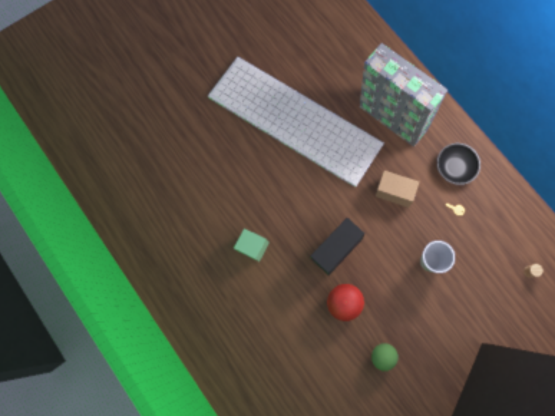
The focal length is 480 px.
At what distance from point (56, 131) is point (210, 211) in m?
0.438

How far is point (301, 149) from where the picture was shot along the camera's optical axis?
1155mm

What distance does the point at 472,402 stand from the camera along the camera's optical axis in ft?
2.984

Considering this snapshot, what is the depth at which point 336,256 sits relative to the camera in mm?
1018

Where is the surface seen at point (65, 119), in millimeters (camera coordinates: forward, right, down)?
(1260, -517, -220)

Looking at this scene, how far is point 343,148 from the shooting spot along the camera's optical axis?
1.143 meters

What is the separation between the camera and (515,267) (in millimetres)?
1044

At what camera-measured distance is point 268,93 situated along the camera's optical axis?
119.4cm

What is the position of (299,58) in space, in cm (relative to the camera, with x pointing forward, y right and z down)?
(122.5, 5.9, -38.7)

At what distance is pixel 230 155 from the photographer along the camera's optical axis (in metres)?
1.188

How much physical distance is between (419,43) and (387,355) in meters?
1.262

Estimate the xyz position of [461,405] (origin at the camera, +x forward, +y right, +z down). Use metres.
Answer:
(0.967, 0.388, 0.416)

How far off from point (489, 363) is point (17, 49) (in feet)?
4.473

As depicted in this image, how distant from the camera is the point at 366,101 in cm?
111.7

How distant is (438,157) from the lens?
3.589 ft

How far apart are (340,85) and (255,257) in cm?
48.5
